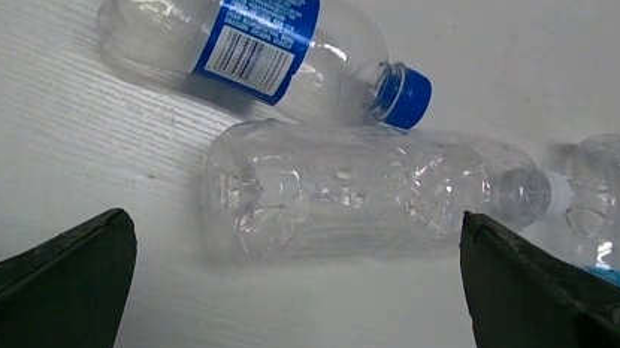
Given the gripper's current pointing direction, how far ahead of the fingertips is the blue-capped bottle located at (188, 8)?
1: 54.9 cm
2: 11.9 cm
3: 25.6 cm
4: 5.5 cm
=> 2: 11.9 cm
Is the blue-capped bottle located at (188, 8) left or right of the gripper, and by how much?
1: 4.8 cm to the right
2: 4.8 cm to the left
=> 2: 4.8 cm to the left
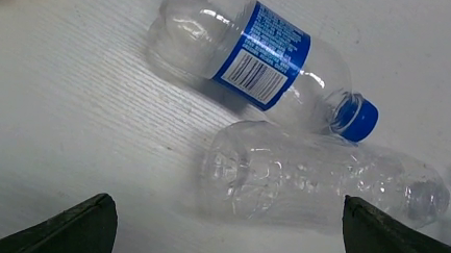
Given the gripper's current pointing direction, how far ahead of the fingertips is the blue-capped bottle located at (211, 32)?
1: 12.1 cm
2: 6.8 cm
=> 1: 12.1 cm
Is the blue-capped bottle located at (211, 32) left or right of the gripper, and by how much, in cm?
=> 1.3 cm to the left
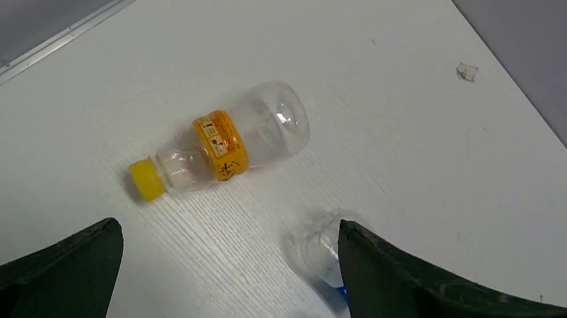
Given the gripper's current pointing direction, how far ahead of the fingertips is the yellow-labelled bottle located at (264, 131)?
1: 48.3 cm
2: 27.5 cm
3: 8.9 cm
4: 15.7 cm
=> 4: 15.7 cm
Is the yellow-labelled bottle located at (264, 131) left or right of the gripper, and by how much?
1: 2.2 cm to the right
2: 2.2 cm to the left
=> 1: 2.2 cm to the right
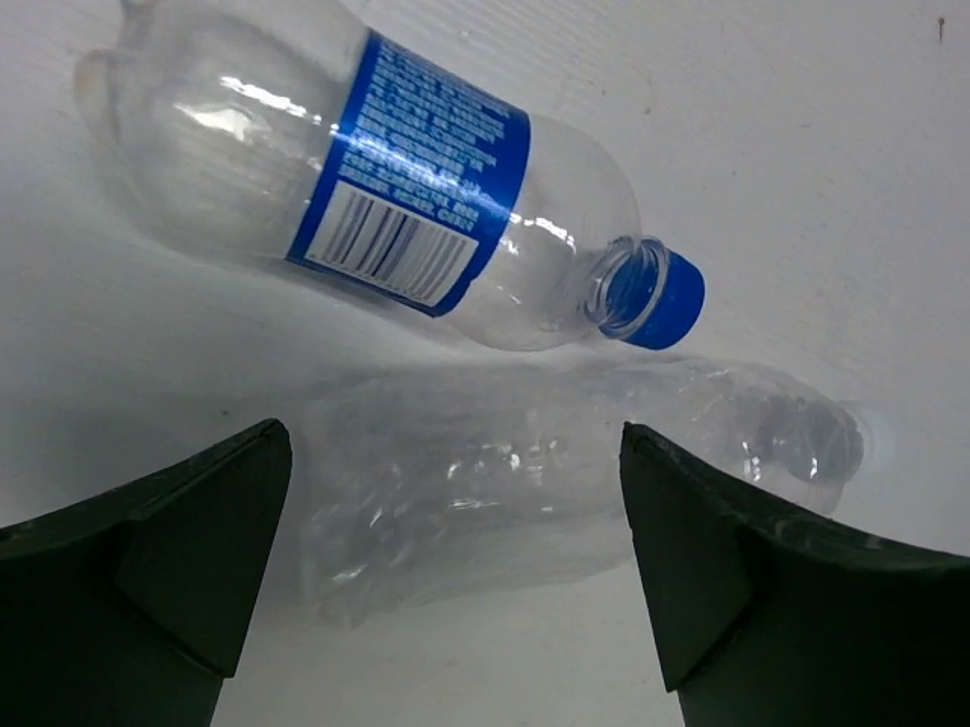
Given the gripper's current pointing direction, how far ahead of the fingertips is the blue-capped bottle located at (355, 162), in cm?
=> 2.6 cm
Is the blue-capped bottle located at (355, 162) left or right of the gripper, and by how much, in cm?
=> 1.9 cm to the left
